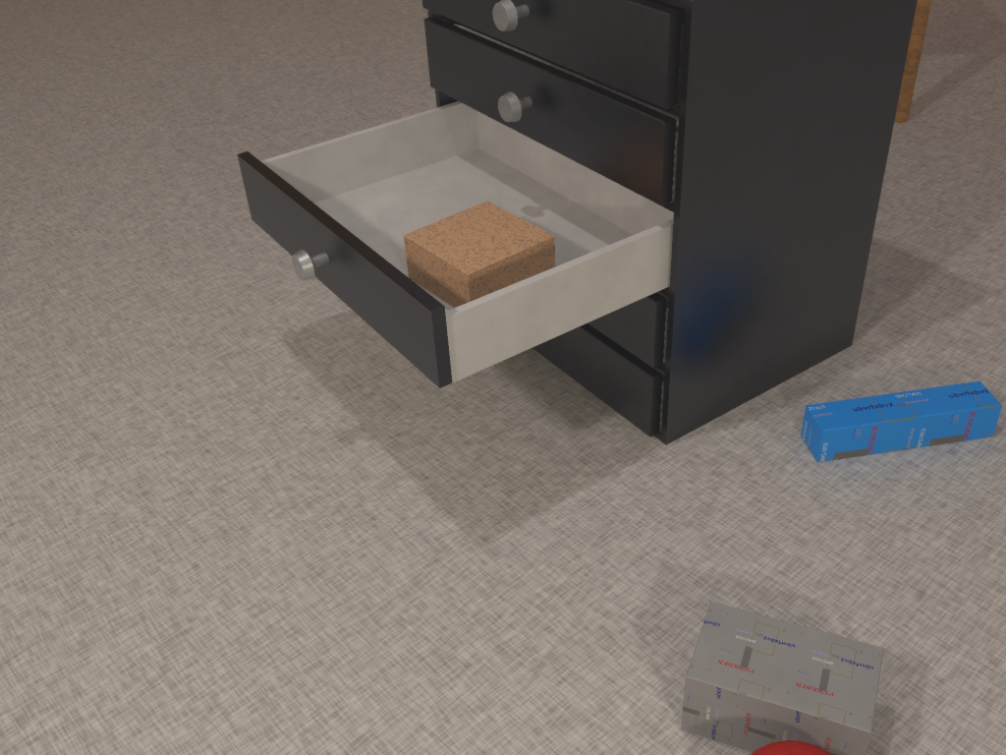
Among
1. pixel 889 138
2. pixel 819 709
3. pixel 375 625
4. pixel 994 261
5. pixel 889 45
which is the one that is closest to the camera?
pixel 819 709

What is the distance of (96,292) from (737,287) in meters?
0.823

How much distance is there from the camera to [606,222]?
997mm

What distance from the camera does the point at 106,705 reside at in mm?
781

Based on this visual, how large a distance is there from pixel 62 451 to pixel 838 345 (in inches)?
32.75

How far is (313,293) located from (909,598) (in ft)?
2.545

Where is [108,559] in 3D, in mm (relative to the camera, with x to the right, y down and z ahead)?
(-357, 165, 907)

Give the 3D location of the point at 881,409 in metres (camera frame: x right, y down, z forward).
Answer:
(0.362, 0.031, 0.958)

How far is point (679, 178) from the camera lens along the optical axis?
0.826 m

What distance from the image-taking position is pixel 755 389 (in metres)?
1.042

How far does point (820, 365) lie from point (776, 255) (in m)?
0.191

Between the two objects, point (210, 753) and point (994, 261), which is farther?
point (994, 261)

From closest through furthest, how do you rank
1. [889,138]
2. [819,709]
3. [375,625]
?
[819,709] < [375,625] < [889,138]

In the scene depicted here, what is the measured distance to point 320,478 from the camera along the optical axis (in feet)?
3.219

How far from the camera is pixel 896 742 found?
2.363ft

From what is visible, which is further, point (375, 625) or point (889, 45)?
point (889, 45)

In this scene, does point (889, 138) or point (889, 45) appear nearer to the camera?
point (889, 45)

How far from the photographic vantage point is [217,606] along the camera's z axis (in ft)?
2.809

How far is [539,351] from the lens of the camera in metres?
1.114

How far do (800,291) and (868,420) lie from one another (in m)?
0.147

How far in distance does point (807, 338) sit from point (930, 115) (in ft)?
2.512

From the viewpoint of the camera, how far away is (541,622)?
2.703 ft

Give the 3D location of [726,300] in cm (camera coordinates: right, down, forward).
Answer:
(20.9, -7.2, 93.9)
